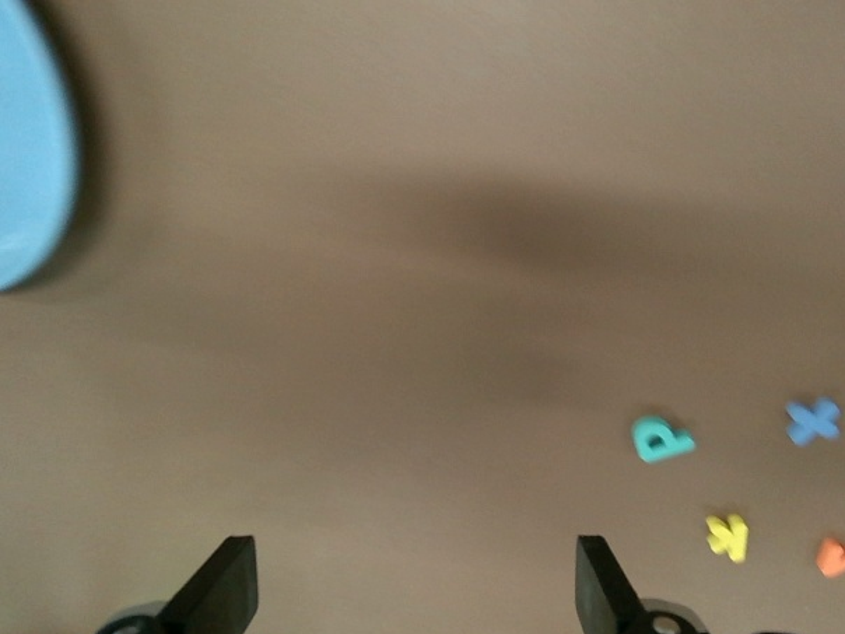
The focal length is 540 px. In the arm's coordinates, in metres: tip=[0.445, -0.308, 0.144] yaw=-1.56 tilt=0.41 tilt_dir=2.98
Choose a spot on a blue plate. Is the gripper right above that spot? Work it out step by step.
Blue plate: at (38, 140)
Spot straight below the gripper: (452, 326)
Gap right in the image ≈ -0.196 m
Gap up in the image ≈ 0.099 m
Image right, in the arm's axes = (cos(yaw), sin(yaw)) = (cos(-1.56), sin(-1.56)) = (0.011, -1.000)
Image up, in the arm's axes = (-sin(yaw), cos(yaw)) = (1.000, 0.011)
Move = gap right × image right + gap up × image up = -0.196 × (0.011, -1.000) + 0.099 × (1.000, 0.011) = (0.097, 0.197) m
Target = tip + move = (0.445, -0.308) + (0.097, 0.197) = (0.542, -0.111) m
Length of the move = √(0.097² + 0.197²) = 0.220 m
Lined up (within 0.02 m)? 0.220 ≥ 0.02, so no
